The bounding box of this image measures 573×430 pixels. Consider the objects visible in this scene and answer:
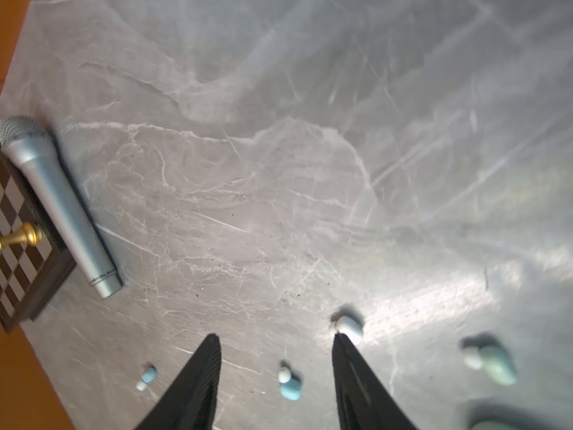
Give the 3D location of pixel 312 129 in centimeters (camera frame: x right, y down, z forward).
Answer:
(1.9, -6.1, 18.1)

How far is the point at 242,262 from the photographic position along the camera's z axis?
0.23 metres

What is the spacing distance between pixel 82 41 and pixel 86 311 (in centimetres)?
35.6

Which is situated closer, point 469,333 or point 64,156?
point 469,333

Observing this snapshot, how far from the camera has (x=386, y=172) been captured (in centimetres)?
17.0

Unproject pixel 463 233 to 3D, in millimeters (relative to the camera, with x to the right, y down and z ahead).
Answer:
(114, 11, 162)

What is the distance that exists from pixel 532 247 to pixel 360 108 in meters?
0.13

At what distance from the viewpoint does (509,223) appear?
0.15 metres

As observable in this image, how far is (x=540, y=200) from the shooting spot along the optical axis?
0.14 m

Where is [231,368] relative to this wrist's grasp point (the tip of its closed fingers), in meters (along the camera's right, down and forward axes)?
(-0.057, 0.113, 0.177)

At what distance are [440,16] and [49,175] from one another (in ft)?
1.34

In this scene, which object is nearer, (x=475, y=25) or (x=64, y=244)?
(x=475, y=25)

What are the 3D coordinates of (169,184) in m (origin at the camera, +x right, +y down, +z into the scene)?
(-0.123, -0.030, 0.246)

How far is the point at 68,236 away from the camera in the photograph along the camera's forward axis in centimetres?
28.4

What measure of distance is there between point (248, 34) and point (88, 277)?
315 millimetres

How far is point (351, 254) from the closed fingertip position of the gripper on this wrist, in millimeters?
113

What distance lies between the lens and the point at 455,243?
0.17m

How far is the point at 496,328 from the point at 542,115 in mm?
125

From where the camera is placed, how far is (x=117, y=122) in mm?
255

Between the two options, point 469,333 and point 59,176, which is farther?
point 59,176

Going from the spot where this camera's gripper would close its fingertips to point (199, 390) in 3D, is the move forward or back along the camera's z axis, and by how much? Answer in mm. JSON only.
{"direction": "back", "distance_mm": 24}

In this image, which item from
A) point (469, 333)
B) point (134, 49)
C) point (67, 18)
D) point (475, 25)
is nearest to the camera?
point (475, 25)

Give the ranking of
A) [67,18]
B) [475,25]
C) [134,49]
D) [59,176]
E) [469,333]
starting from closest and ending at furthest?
[475,25]
[469,333]
[134,49]
[67,18]
[59,176]

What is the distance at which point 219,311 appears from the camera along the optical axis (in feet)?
0.85

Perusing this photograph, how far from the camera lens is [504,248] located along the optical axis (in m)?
0.16

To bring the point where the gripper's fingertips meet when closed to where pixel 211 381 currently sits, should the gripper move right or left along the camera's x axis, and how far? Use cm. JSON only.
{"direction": "left", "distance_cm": 2.1}

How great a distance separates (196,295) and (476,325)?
0.25 metres
